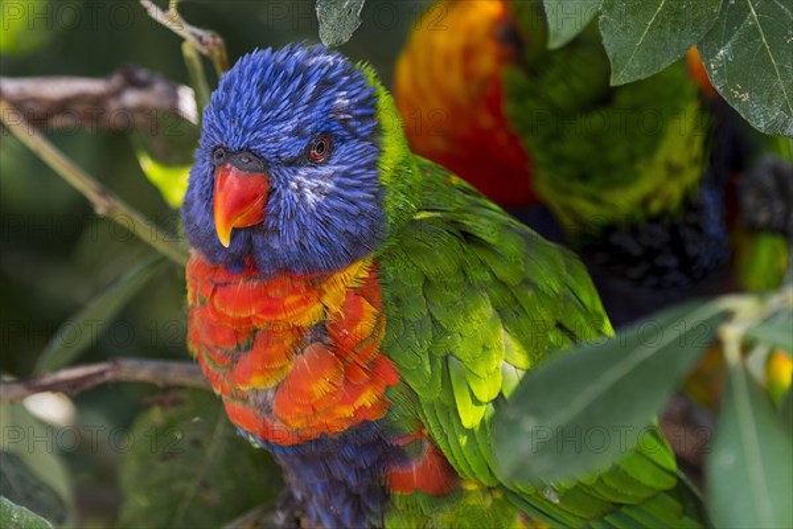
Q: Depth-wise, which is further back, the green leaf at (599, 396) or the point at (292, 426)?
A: point at (292, 426)
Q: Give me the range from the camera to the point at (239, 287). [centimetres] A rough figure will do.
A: 49
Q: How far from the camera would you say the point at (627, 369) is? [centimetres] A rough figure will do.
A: 36
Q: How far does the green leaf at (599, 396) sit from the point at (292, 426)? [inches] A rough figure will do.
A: 6
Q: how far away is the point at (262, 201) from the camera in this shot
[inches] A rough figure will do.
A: 19
